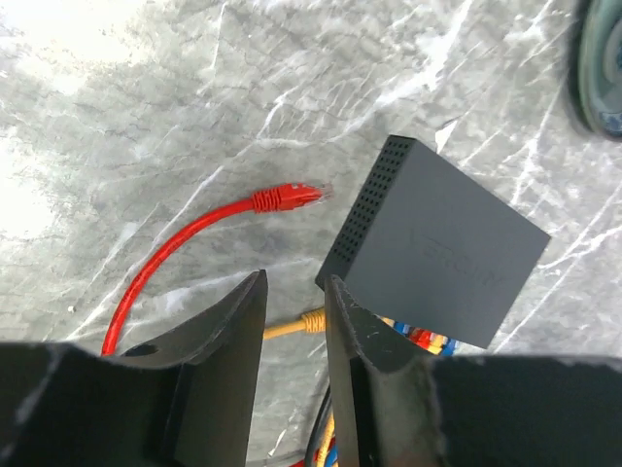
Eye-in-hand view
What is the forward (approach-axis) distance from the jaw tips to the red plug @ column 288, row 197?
Around 6.4 centimeters forward.
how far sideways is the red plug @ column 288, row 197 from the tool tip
From here, 0.6 centimeters left.
